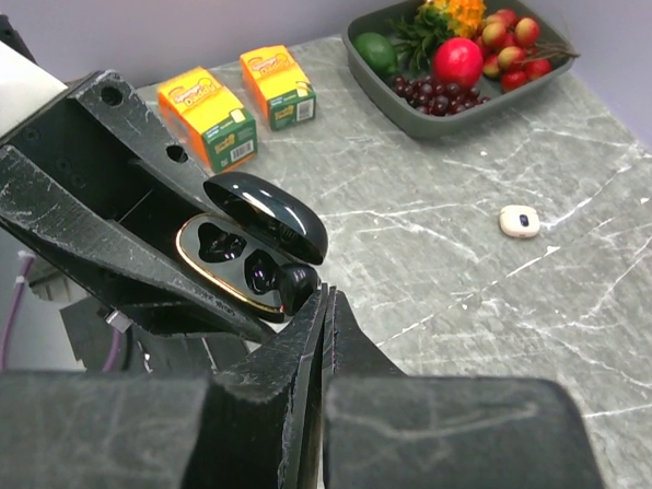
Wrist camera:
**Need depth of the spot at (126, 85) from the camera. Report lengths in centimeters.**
18.0

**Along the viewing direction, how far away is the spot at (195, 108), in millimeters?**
560

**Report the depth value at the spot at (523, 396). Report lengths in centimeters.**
3.2

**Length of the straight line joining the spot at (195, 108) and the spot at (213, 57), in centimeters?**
21.2

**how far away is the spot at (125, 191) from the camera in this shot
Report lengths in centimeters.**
20.0

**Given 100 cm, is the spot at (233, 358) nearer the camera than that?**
yes

